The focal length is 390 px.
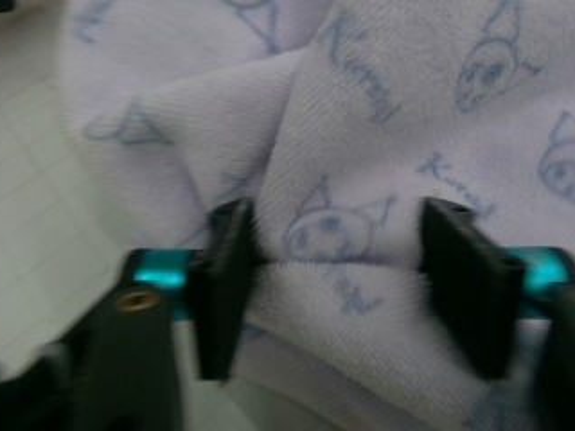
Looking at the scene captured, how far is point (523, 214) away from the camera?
0.388ft

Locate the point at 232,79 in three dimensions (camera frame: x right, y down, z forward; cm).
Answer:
(-1.7, -4.2, 12.1)

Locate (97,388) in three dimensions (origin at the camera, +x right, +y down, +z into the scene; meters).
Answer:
(-0.025, 0.022, 0.051)

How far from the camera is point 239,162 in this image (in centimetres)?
12.4

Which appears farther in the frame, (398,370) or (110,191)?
(110,191)

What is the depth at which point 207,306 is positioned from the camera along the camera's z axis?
7.5 centimetres

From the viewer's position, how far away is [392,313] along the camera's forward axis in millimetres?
92

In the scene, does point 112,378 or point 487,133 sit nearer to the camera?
point 112,378

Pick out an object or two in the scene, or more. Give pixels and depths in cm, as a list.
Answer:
- towel (338, 290): 9.5 cm

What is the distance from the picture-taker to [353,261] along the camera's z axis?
108 mm

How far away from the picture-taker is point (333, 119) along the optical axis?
10.8cm

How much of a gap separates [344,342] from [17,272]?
11.4 cm

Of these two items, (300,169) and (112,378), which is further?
(300,169)

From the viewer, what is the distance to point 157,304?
67 millimetres

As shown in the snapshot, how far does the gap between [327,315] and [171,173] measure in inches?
2.76

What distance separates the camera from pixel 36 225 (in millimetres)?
143

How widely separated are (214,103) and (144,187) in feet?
0.11

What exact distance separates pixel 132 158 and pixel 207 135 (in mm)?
26
